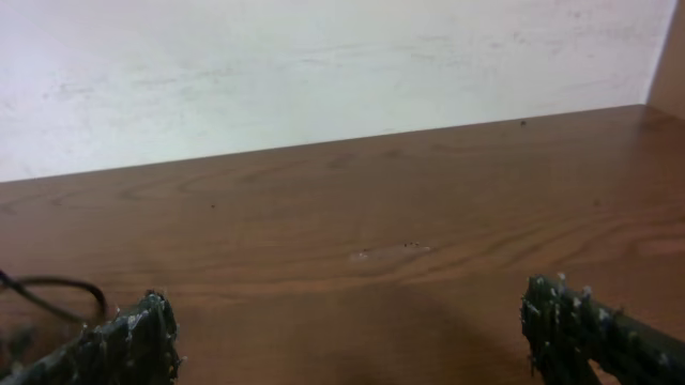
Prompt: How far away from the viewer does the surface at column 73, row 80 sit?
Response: Its depth is about 53.8 cm.

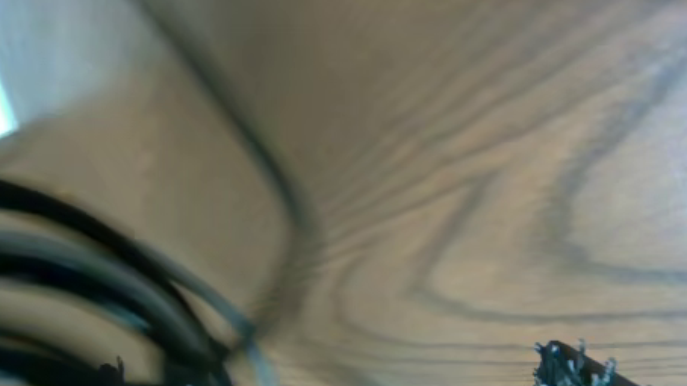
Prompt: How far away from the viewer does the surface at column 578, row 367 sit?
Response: Its depth is about 8.2 cm.

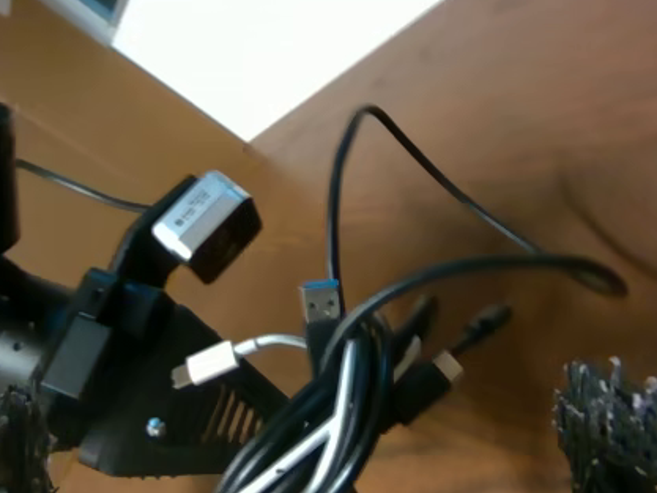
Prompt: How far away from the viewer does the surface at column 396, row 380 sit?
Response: Its depth is about 15.6 cm.

